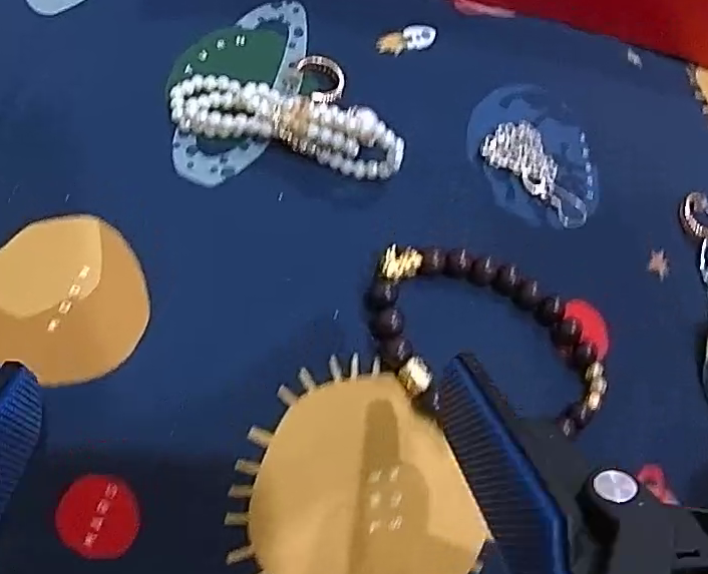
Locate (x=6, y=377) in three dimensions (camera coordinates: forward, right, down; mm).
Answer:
(97, -61, 18)

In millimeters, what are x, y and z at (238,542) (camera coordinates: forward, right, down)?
(132, -24, 59)

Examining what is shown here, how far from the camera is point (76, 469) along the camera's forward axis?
0.421ft

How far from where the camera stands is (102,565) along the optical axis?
4.79 inches

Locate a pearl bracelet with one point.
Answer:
(286,127)

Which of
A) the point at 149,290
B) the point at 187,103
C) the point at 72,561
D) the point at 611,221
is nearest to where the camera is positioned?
the point at 72,561

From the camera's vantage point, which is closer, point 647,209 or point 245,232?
point 245,232

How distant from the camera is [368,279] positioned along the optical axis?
0.166 meters

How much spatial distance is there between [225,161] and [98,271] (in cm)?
4.9

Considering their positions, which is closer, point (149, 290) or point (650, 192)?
point (149, 290)

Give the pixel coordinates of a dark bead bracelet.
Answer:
(486, 318)

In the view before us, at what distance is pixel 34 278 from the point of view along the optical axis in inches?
5.62

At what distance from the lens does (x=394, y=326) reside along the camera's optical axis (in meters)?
0.158

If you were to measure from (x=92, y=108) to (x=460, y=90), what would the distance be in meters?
0.121

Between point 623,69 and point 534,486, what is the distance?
201mm

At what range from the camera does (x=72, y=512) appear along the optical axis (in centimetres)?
12.4

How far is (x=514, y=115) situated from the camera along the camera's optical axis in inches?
7.97

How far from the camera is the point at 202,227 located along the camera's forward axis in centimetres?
16.1
